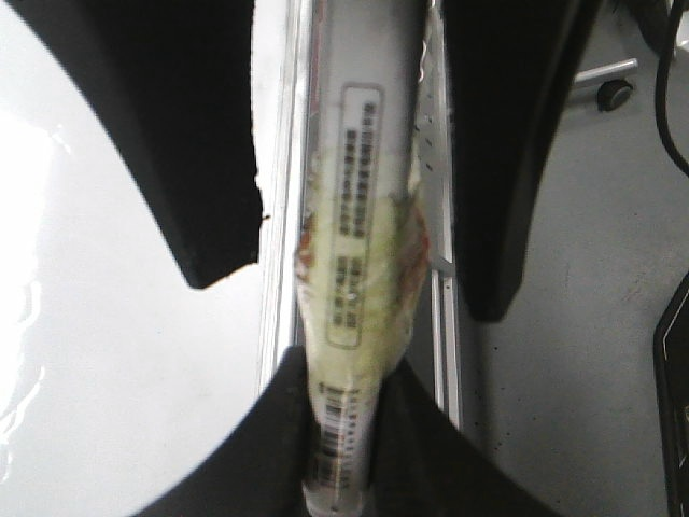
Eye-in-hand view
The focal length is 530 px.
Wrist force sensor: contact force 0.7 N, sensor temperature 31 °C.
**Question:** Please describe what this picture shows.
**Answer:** Two dark gripper fingers are positioned on either side of a slender, pale object with dark markings, with a bright white surface on the left and a grey area on the right.

**Question:** I'd like the distance from the camera to the surface at (327,450). Give it in metres.
**Answer:** Approximately 0.098 m.

**Question:** The spot at pixel (351,312) or the surface at (42,312), farther from camera?
**Answer:** The surface at (42,312).

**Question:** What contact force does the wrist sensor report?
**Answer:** 0.7 N

**Question:** I'm trying to tell which is farther from the camera, the surface at (612,343) or the surface at (284,111).
**Answer:** The surface at (612,343).

**Question:** How far is the surface at (334,325) from me, looking through this camera in metres?
**Answer:** Approximately 0.090 m.

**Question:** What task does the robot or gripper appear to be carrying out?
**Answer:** It appears to be grasping or handling a slender object between its fingers.

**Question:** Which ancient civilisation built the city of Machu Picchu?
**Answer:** The Inca civilisation

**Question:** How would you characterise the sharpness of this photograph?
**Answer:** Somewhat soft and blurry

